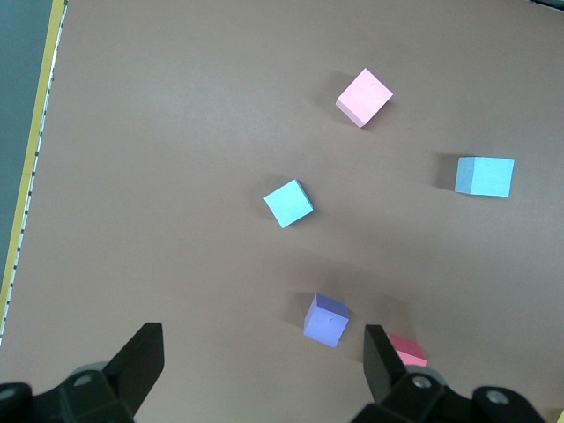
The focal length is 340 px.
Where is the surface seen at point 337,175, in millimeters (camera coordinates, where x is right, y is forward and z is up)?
(95, 613, 71)

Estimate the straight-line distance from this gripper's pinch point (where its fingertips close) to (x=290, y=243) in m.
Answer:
0.473

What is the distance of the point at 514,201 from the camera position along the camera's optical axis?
595 millimetres

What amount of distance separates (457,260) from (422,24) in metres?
0.414

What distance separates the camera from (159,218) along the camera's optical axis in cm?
64.9

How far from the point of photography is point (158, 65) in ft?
1.999

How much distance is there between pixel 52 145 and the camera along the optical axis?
2.116ft

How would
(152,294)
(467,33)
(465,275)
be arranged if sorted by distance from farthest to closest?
1. (152,294)
2. (465,275)
3. (467,33)

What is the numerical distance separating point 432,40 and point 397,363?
0.606 metres

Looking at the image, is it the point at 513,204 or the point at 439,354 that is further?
the point at 439,354

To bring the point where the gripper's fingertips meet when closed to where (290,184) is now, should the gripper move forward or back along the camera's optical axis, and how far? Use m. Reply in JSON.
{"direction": "forward", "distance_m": 0.397}

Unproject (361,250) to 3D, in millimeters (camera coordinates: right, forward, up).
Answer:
(142, 628, -65)

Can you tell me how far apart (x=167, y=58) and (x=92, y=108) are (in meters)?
0.172

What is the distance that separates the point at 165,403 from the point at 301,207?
509 millimetres

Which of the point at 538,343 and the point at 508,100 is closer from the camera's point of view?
the point at 508,100

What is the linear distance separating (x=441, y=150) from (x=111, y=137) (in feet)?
1.969

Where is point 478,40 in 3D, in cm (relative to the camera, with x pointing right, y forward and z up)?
(32.3, 56.5, 29.3)

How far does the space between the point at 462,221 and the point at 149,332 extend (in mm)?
600

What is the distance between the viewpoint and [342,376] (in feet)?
2.186

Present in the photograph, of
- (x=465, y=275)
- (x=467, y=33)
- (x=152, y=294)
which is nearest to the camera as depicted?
(x=467, y=33)

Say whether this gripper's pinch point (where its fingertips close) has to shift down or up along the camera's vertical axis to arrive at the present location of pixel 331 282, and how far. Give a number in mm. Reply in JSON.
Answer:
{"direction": "down", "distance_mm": 64}

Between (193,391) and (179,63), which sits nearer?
(179,63)

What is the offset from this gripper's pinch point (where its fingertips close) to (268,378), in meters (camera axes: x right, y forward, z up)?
(-0.022, 0.515, -0.264)

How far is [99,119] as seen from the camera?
631 millimetres

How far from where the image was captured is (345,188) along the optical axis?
615 mm

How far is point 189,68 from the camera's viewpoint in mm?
606

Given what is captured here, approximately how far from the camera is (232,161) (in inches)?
24.54
